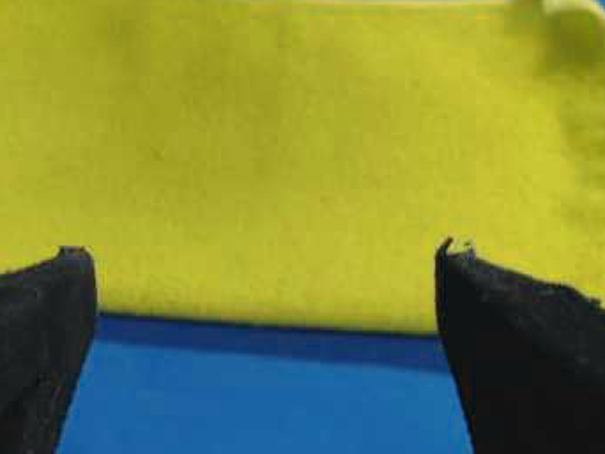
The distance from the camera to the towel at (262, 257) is 34.6 centimetres.
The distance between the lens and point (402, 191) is 36.5 centimetres.
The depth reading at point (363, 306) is 33.6 centimetres.
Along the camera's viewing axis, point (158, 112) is 38.5 centimetres out.
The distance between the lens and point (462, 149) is 37.9 centimetres.
